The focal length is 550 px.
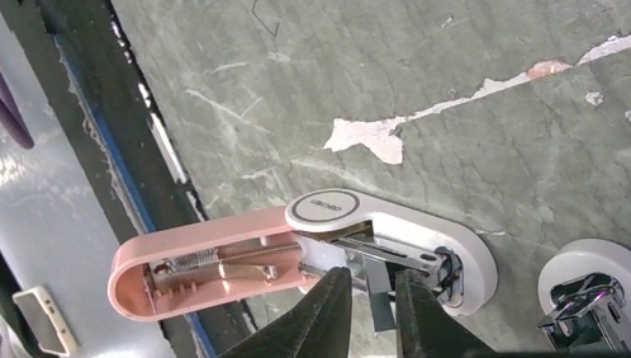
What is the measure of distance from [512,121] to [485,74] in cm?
1.3

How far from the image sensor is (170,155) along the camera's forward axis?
0.272m

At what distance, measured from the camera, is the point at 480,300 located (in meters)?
0.146

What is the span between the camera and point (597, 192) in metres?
0.117

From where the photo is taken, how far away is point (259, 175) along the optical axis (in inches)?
8.70

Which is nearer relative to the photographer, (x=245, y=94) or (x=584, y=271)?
(x=584, y=271)

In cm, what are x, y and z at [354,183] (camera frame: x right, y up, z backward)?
(1.3, -0.2, -18.0)

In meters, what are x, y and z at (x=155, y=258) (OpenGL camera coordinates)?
(-0.045, -0.023, -0.165)

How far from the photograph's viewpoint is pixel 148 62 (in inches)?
10.00

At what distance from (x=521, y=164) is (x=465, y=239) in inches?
1.08

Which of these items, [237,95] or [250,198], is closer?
[237,95]

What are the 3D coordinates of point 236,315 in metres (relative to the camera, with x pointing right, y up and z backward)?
(-0.040, -0.070, -0.285)

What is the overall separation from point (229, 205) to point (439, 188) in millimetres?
119

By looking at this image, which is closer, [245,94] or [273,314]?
[245,94]

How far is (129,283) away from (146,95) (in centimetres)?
12.2

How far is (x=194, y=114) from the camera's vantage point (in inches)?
9.48

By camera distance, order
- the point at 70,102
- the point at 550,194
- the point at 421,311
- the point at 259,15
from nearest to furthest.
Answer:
the point at 421,311
the point at 550,194
the point at 259,15
the point at 70,102

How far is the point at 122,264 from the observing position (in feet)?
0.538

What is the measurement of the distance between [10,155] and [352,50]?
1.353 feet

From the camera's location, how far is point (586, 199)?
0.120 m

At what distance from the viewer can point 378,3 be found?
0.480ft

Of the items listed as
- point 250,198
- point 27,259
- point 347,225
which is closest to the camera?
point 347,225

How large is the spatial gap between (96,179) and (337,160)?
21.3cm
